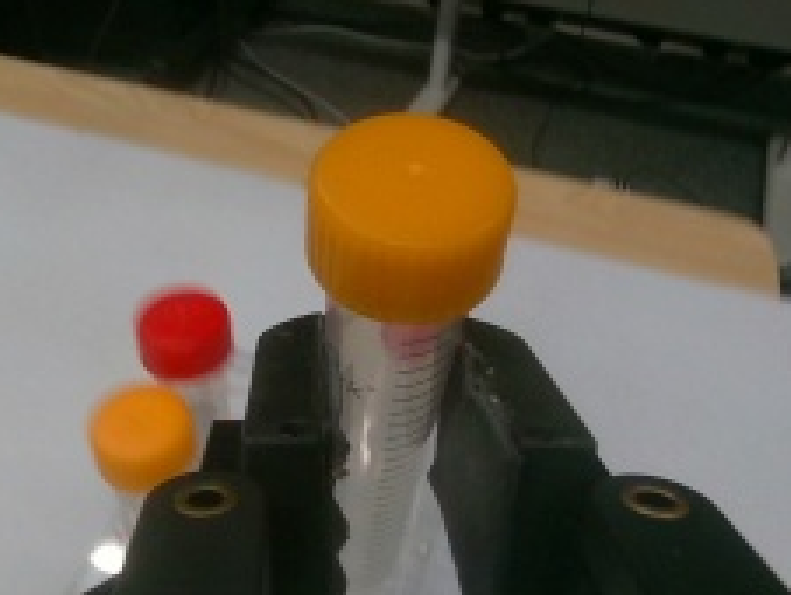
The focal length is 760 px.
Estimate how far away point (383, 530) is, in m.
0.109
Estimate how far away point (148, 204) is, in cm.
40.7
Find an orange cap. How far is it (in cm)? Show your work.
Pixel: (411, 194)
Endpoints: (396, 318), (421, 117)
Apparent size = sqrt((421 - 396)^2 + (318 - 117)^2) = 203 px
Actual size ≈ 1.7 cm
Depth = focal length * actual size / apparent size = 760 * 1.7 / 203 = 6.4 cm
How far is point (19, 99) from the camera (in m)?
0.523
